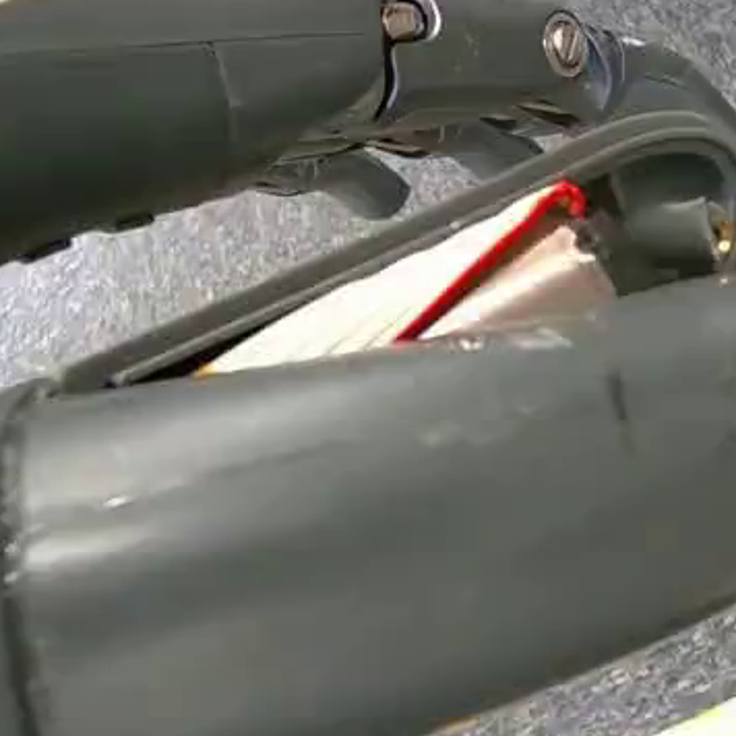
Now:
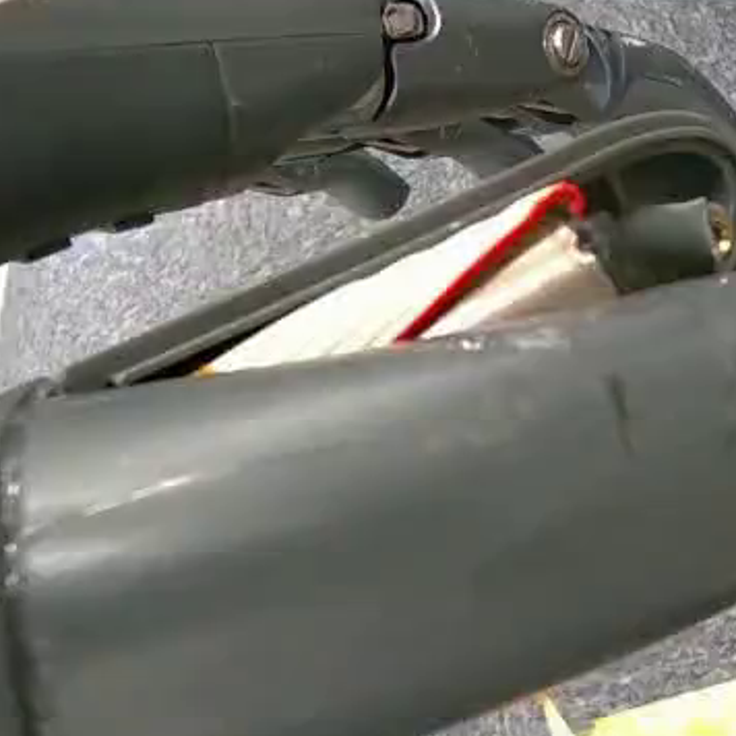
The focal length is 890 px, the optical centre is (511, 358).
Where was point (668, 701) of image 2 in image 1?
out of view
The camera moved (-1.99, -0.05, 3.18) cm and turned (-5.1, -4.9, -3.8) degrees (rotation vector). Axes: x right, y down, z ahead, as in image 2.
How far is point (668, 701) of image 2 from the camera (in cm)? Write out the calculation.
Same point in image 1: out of view, so can't triangulate
Estimated depth ≈ 64.9 cm
